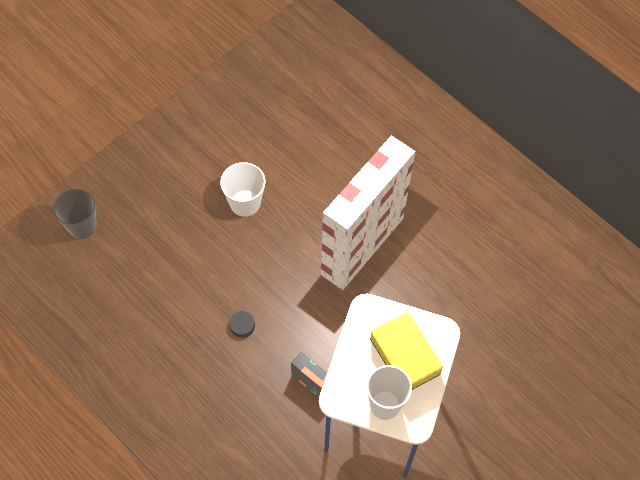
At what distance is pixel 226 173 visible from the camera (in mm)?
2114

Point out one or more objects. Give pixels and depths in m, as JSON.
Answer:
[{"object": "sponge", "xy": [406, 349], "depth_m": 1.706}, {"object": "cap", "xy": [242, 324], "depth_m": 2.043}]

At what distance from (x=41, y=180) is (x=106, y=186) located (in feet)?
3.793

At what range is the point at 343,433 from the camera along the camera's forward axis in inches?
77.60

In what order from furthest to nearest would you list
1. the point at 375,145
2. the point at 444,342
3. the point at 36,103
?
the point at 36,103, the point at 375,145, the point at 444,342

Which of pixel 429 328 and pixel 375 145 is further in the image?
pixel 375 145

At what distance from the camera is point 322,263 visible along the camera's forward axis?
2058 millimetres

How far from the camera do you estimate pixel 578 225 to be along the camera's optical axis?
2166mm

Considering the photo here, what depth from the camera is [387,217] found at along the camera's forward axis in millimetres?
2048

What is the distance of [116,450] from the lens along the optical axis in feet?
9.535

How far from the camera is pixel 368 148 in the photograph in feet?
7.345

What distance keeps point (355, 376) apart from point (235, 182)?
59.3 cm

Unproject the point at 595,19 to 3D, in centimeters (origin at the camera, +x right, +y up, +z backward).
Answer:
(91.2, 73.0, -356.4)

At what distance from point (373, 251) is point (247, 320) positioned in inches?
11.22

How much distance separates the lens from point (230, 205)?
213.8cm

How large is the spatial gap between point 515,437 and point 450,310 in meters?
0.272

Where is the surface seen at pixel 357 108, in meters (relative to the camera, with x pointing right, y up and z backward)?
(0.080, 0.279, -2.282)

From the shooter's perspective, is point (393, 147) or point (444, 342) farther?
point (393, 147)
